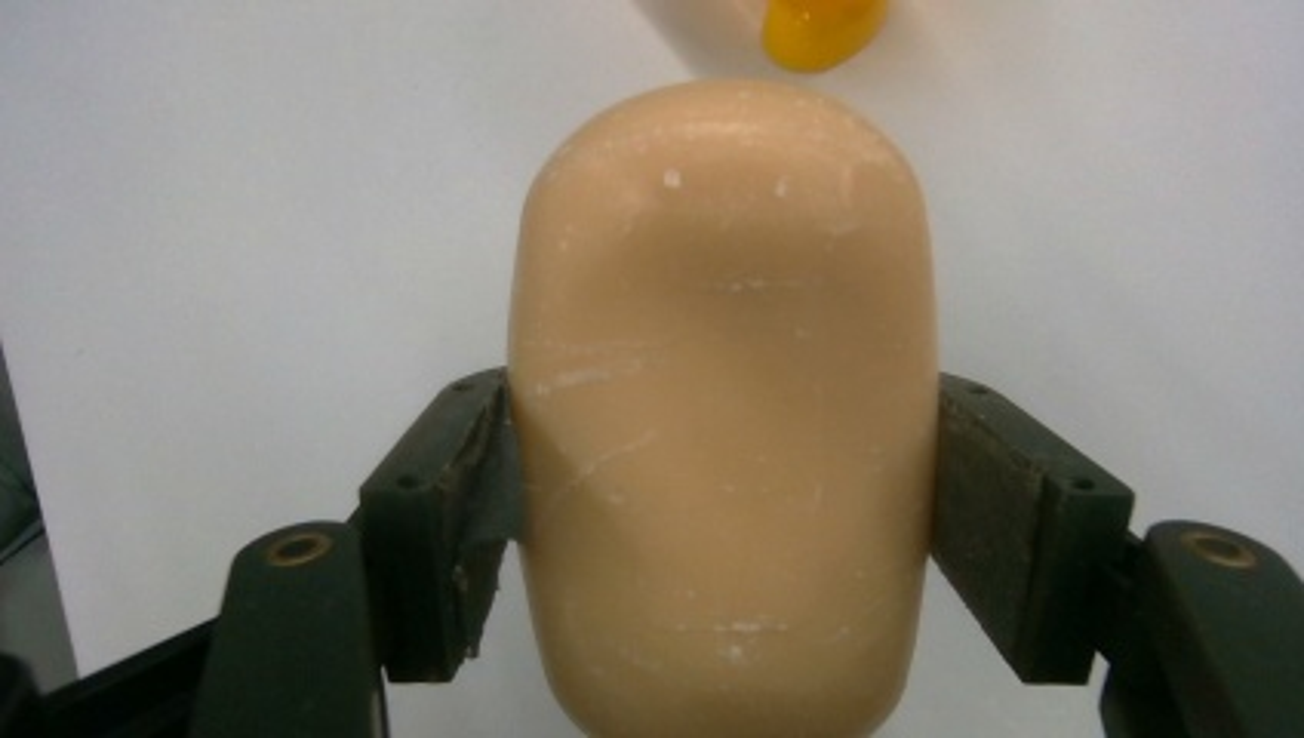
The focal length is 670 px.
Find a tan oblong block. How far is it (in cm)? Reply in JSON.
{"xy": [721, 361], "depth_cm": 7.4}
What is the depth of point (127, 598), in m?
0.15
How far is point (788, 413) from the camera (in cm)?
7.5
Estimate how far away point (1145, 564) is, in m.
0.06
